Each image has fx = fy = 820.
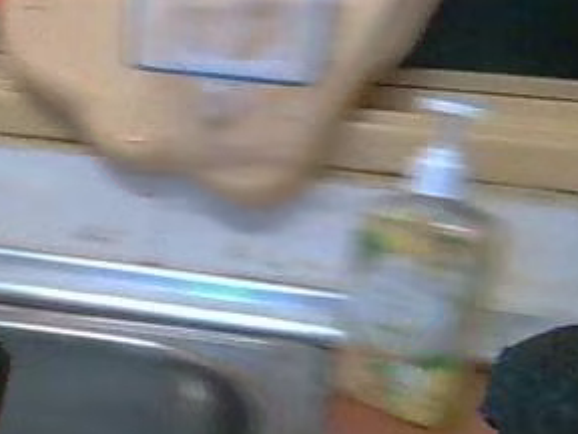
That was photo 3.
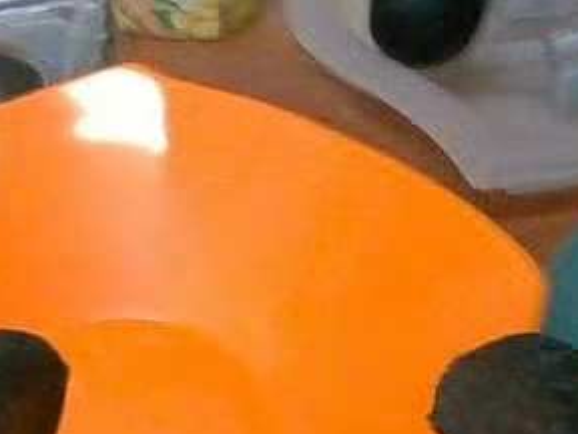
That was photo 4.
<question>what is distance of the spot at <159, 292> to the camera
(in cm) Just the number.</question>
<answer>24.3</answer>
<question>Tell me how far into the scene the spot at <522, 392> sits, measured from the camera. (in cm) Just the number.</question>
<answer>8.6</answer>
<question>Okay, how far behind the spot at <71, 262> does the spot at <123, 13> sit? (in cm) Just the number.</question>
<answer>21.6</answer>
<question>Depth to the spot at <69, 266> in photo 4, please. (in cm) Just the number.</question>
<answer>24.6</answer>
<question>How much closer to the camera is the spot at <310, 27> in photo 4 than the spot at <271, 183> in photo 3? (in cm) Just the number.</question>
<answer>17.1</answer>
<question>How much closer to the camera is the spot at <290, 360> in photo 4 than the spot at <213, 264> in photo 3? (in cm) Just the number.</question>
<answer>39.2</answer>
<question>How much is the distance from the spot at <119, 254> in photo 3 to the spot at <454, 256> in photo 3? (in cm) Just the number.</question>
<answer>27.5</answer>
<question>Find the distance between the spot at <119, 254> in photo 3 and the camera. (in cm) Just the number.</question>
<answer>61.6</answer>
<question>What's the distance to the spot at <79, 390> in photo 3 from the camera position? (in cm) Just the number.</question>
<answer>53.4</answer>
